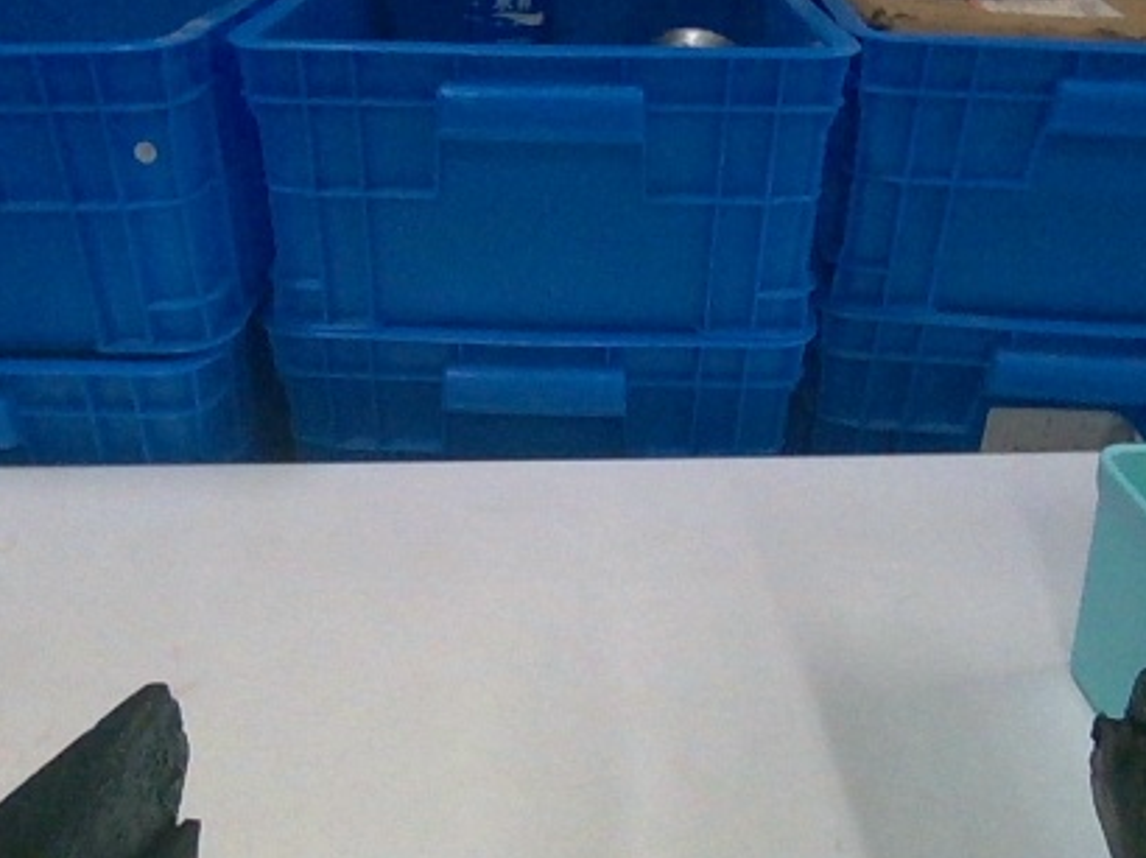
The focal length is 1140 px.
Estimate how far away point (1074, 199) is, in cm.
62.7
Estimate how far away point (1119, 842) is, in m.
0.098
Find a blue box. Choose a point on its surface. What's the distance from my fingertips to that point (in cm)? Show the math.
Where the fingertips would meet: at (656, 700), depth ≈ 10.0 cm
Blue box: at (596, 177), depth ≈ 58.9 cm
Ahead = object depth - fingertip depth = 58.9 - 10.0 = 48.9 cm
Right of the fingertips ≈ 1.1 cm
Down from the fingertips ≈ -16.2 cm
Straight-line distance = sqrt(ahead^2 + right^2 + down^2) = sqrt(48.9^2 + 1.1^2 + (-16.2)^2) = 51.5 cm
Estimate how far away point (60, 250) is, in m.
0.564
